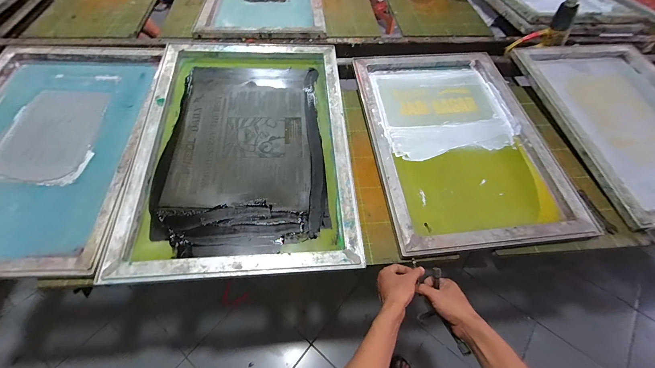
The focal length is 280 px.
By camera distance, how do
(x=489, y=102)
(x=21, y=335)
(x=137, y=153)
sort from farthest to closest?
1. (x=21, y=335)
2. (x=489, y=102)
3. (x=137, y=153)

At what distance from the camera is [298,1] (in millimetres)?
1393

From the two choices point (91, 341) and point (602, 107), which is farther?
point (91, 341)

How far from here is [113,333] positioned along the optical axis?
1380 millimetres

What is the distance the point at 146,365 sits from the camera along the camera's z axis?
1.332 metres

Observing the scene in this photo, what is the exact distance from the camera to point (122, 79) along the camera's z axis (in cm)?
91.0

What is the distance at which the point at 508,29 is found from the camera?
1333 mm

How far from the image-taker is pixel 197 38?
1071mm

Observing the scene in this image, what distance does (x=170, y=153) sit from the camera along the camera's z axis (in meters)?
0.740

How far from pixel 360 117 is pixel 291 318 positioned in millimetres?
1081

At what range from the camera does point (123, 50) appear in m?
0.966

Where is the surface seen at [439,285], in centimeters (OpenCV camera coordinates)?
(23.2, 21.0, 58.5)

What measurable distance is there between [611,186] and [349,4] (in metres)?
1.266

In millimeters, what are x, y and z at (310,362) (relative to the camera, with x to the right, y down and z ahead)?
(-80, 857, 1354)

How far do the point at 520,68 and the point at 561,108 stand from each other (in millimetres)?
217

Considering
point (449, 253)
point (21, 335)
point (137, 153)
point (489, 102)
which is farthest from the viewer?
point (21, 335)

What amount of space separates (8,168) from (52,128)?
140 mm

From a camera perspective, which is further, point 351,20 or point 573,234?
point 351,20

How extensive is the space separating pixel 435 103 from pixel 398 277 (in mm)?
617

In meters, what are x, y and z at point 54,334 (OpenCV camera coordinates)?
(-1.297, 0.712, 1.341)

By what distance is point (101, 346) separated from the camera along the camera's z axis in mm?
1360

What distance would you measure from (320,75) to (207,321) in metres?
1.254

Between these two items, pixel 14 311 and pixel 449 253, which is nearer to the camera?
pixel 449 253
